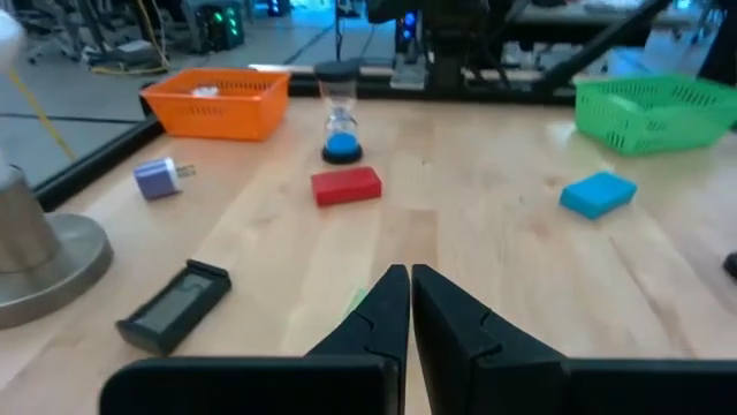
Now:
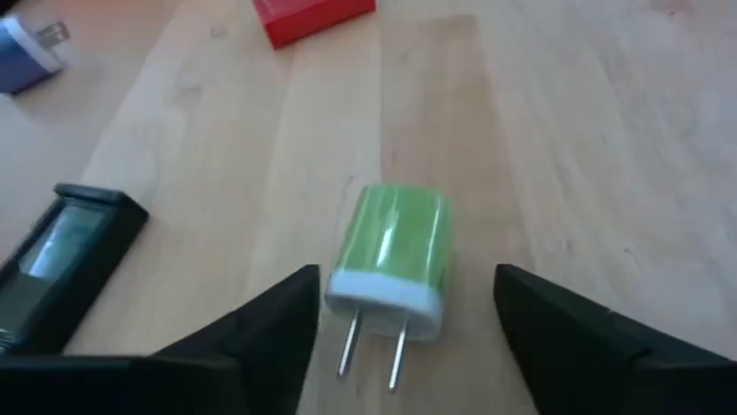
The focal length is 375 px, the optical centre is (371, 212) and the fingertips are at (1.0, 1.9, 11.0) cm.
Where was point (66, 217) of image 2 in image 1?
[190, 278]
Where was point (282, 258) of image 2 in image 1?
[308, 321]
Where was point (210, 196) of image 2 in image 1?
[269, 283]
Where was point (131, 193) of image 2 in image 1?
[229, 271]
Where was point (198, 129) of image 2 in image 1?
[266, 244]
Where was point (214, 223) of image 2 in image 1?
[270, 297]
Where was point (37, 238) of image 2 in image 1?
[173, 286]
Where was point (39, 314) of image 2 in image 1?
[172, 326]
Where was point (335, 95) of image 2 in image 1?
[349, 241]
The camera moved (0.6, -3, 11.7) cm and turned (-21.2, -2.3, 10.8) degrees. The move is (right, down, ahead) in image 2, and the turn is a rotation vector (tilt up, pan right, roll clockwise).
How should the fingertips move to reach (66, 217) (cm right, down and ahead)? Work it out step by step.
Same point in image 1: (190, 278)
Lens distortion: small
Corrected for the turn = (190, 278) rotated by (21.2, 2.3, -10.8) degrees = (212, 169)
Shift in x = 212 − 66 = 146 px
Pixels from centre = 212 − 371 = -159 px
Depth = (focal length × move right − pixels from centre × move ahead) ÷ shift = (375 × 0.6 − (-159) × 11.7) ÷ 146 = (225 − (-1860.3)) ÷ 146 = 2085.3 ÷ 146 = 14.3 cm
Right of the camera ≈ -11.8 cm
Down from the camera ≈ 0.2 cm
From the fingertips = (right, down, depth) − fingertips = (-11.8, 0.2, 14.3) − (1.0, 1.9, 11.0) = (-12.8, -1.7, 3.3) cm
Is that point where the fingertips would close? no
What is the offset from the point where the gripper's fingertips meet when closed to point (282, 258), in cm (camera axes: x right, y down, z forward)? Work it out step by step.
Same point in image 1: (308, 321)
Lens distortion: small
Corrected for the turn = (308, 321) rotated by (21.2, 2.3, -10.8) degrees = (333, 188)
Shift in y = 188 − 258 = -70 px
Pixels from centre = 188 − 212 = -24 px
Depth = (focal length × move down − pixels from centre × move ahead) ÷ shift = (375 × (-3) − (-24) × 11.7) ÷ (-70) = (-1125 − (-280.8)) ÷ (-70) = -844.2 ÷ (-70) = 12.1 cm
Right of the camera = (x − centre x) × depth ÷ focal length = (282 − 371) × 12.1 ÷ 375 = -2.9 cm
Down from the camera = (y − centre y) × depth ÷ focal length = (258 − 212) × 12.1 ÷ 375 = 1.5 cm
From the fingertips = (right, down, depth) − fingertips = (-2.9, 1.5, 12.1) − (1.0, 1.9, 11.0) = (-3.9, -0.4, 1.1) cm
Is that point where the fingertips would close? maybe
